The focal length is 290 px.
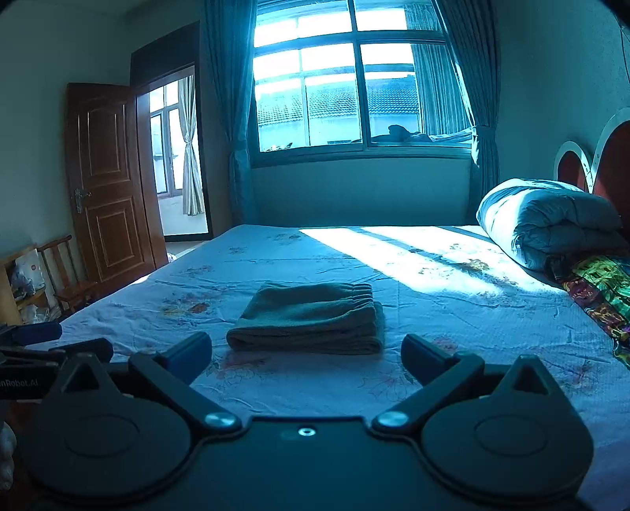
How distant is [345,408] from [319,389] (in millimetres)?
58

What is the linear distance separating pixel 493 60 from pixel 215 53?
1.969 m

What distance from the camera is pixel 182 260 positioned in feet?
3.774

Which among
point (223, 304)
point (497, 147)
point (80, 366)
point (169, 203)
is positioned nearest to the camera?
point (80, 366)

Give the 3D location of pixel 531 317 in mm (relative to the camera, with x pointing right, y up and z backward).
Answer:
(521, -117, -534)

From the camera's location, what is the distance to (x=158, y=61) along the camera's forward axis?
1.913 m

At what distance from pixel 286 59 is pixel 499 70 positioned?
1586 millimetres

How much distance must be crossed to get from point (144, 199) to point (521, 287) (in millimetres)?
2845

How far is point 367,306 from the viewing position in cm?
56.0

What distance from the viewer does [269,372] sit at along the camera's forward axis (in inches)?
18.85

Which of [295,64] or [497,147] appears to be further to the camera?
[295,64]

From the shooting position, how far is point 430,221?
6.120 ft

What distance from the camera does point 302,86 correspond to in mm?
1972

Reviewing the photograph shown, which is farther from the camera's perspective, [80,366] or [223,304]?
[223,304]

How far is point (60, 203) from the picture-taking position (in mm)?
1611

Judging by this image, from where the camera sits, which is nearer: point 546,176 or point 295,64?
point 546,176

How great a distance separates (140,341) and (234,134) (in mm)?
1687

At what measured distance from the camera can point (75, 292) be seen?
168.9 centimetres

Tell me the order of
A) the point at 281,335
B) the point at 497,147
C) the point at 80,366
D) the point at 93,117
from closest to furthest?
the point at 80,366
the point at 281,335
the point at 497,147
the point at 93,117

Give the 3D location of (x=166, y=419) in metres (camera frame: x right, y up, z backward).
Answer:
(-0.031, -0.034, -0.053)

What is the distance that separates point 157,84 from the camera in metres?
2.107

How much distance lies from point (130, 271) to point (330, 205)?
1.833m

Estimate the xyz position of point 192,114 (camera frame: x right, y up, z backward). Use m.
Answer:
(-1.618, 2.127, -3.460)
